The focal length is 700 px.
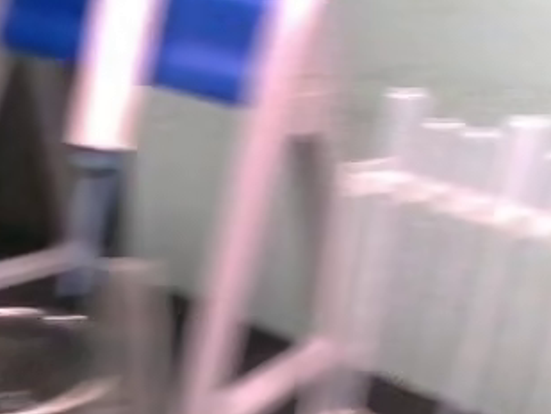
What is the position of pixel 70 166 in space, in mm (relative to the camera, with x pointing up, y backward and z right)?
(35, -667, -187)

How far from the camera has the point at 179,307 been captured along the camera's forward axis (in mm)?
646

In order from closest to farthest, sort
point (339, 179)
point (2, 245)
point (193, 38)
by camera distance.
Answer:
point (193, 38) < point (339, 179) < point (2, 245)

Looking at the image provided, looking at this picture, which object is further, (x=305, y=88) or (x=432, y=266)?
(x=432, y=266)

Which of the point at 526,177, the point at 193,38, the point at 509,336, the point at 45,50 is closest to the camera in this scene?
the point at 526,177

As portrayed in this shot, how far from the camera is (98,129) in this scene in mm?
455

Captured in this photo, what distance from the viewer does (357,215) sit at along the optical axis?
0.408 meters

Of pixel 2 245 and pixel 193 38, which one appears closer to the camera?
pixel 193 38

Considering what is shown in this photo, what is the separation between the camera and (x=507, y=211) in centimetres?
36.6

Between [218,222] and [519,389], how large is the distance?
476 mm

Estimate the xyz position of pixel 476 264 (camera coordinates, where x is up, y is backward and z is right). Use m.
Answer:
(-0.068, -0.813, 0.238)

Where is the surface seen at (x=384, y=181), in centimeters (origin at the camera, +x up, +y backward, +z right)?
(1.4, -40.2, 6.2)

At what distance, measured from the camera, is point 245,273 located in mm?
424

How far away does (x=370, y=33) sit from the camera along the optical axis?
2.716ft

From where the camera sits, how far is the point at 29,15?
543 millimetres

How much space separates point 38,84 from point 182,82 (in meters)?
0.214

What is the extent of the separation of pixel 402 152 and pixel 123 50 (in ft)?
0.601

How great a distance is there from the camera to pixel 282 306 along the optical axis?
99.9 centimetres

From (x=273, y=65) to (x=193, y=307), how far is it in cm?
30.6

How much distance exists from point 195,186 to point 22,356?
0.707m

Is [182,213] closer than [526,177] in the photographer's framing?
No

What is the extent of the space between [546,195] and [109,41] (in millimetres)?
273

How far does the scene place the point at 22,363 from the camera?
0.335 m
